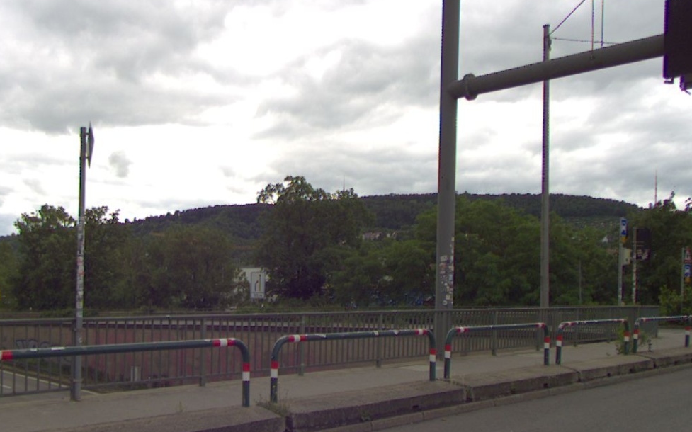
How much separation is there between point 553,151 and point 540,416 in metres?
23.1

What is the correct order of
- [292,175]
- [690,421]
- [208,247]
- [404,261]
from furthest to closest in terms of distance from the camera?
[208,247], [292,175], [404,261], [690,421]

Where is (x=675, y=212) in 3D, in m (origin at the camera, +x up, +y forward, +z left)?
(0.03, 50.03, -20.53)

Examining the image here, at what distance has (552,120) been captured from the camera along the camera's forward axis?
101 feet

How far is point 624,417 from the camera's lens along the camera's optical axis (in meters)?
8.99

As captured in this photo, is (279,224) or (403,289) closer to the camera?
(403,289)

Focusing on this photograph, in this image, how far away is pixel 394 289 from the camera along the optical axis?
167 feet

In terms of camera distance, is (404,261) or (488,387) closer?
(488,387)

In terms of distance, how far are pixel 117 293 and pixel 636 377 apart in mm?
62198

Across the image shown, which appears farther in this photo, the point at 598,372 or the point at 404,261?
the point at 404,261

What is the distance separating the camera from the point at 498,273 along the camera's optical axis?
47838 millimetres

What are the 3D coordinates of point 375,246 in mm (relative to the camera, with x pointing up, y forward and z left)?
(-2263, 55482, -2112)

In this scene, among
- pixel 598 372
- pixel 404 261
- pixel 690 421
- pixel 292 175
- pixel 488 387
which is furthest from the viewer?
pixel 292 175

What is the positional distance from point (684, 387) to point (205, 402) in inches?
309

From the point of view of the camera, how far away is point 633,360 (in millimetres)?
13847

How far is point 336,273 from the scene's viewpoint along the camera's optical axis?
53084mm

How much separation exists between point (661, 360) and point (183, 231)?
55307mm

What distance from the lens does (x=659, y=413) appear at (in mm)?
9497

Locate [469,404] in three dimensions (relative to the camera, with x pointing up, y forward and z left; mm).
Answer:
(-2358, 9381, -1559)

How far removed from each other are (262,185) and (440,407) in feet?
170

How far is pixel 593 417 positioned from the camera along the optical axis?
9013 millimetres

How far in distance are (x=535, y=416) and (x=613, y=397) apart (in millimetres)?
2364

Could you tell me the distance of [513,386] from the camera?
10.4 m
